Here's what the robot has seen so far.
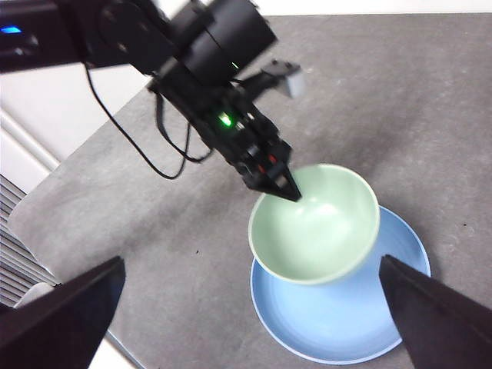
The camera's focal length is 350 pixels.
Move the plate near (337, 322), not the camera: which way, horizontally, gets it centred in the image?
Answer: left
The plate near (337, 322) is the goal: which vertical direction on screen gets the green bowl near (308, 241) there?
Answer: down
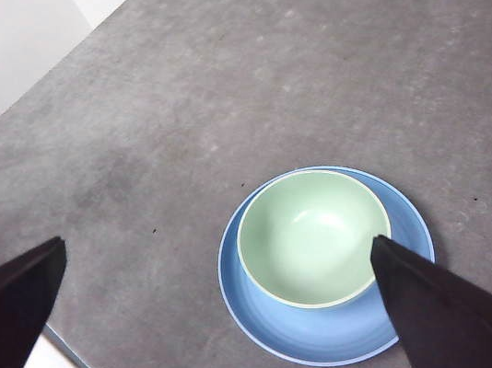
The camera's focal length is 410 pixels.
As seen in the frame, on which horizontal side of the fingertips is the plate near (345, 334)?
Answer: right
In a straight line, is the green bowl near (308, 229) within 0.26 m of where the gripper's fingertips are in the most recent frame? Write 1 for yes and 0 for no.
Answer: 0
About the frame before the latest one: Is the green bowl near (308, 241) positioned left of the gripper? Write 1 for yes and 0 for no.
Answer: 0
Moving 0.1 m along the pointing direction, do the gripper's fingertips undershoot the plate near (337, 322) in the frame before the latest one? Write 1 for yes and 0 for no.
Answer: 1
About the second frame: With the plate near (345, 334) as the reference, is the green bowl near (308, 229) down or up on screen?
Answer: up
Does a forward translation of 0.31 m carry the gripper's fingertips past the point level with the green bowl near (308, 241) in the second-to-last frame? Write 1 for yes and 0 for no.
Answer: 1
